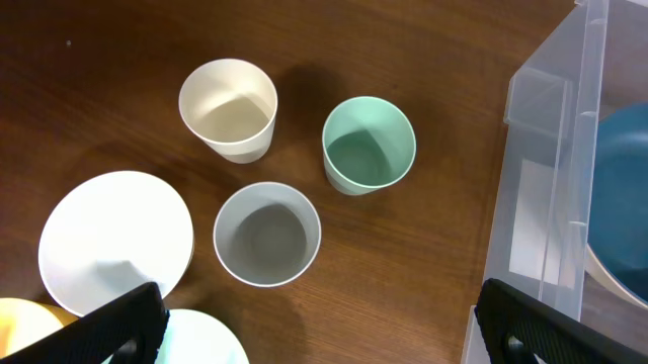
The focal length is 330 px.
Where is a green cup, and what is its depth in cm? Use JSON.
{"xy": [368, 135], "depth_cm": 33.1}
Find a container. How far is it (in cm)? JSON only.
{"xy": [581, 79], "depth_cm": 23.8}
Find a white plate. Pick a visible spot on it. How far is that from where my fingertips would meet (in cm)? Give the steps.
Where the fingertips would meet: at (322, 299), depth ≈ 9.5 cm
White plate: at (115, 246), depth ≈ 30.8 cm
Ahead = object depth − fingertip depth = 30.8 − 9.5 = 21.3 cm
Right of the fingertips ≈ -19.7 cm
Down from the fingertips ≈ 2.6 cm
Distance = √(ahead² + right² + down²) = √(21.3² + (-19.7)² + 2.6²) = 29.1 cm
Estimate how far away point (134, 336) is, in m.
0.080
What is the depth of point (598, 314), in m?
0.330
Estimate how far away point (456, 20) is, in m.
0.411
